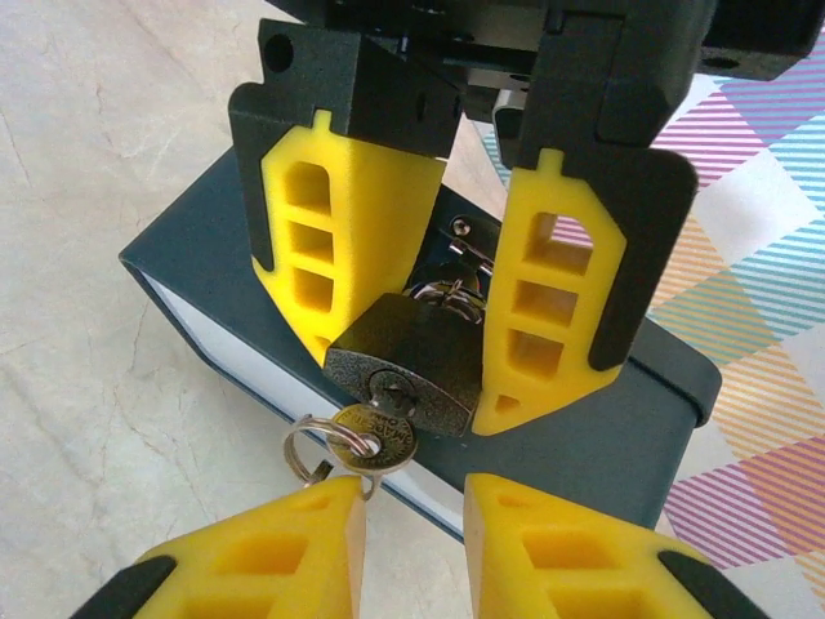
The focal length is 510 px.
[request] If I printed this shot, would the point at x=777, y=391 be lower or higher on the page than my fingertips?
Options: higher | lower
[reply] higher
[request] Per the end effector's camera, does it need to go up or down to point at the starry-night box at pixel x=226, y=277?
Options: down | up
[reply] up
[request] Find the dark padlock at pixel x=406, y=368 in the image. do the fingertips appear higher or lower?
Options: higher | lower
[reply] lower
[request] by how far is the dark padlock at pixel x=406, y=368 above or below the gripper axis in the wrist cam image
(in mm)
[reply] 19 mm up.
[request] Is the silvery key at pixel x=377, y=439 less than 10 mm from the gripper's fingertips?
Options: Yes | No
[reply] No
